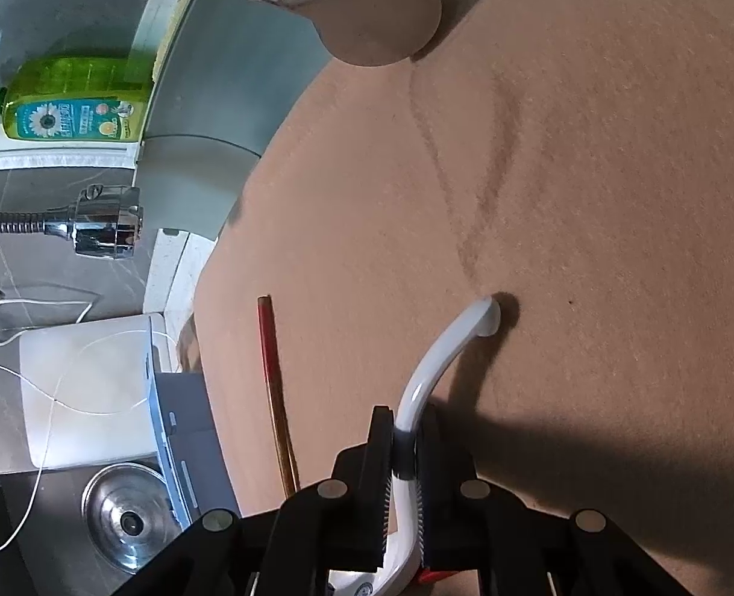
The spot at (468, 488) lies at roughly 7.6cm from the camera.
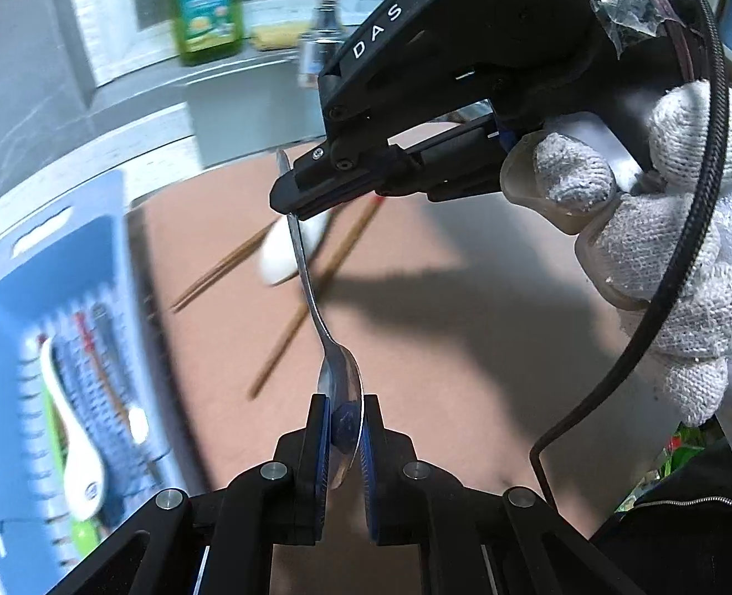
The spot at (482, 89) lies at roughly 9.8cm from the camera.
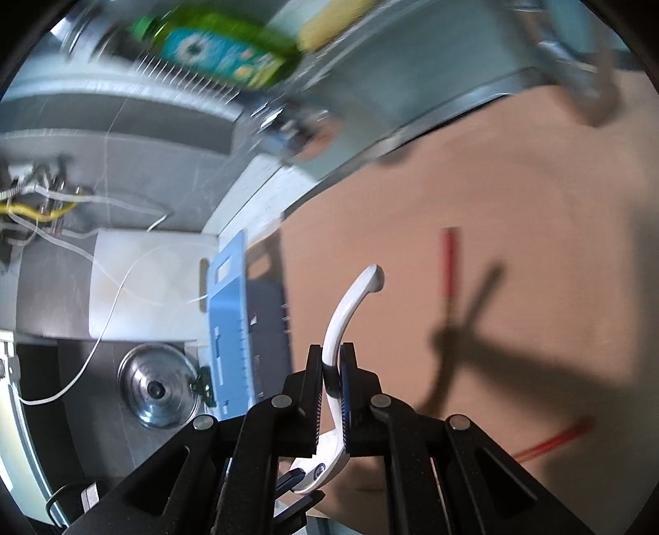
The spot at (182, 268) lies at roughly 56.7cm from the camera.
